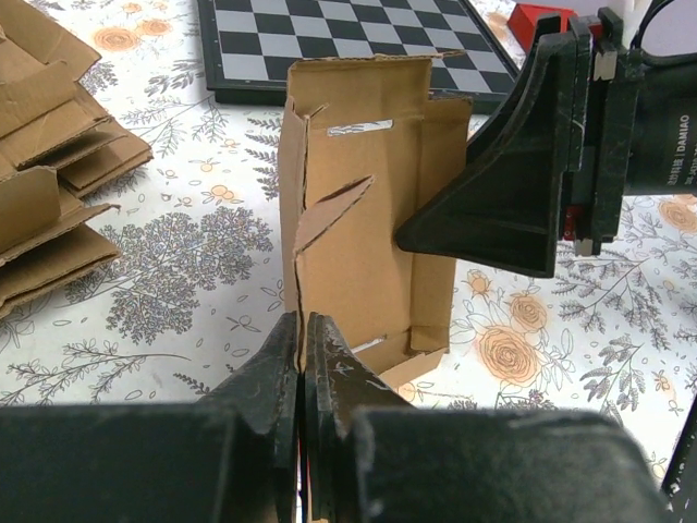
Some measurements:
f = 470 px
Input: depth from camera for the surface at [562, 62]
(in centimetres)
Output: 17.5 centimetres.
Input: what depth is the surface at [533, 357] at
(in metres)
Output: 0.311 metres.
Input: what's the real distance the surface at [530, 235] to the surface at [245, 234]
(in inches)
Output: 7.0 inches.
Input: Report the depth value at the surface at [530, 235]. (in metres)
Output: 0.223 metres.
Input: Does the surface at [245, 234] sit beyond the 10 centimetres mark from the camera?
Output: Yes.
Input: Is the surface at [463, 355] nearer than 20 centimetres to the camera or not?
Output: No.
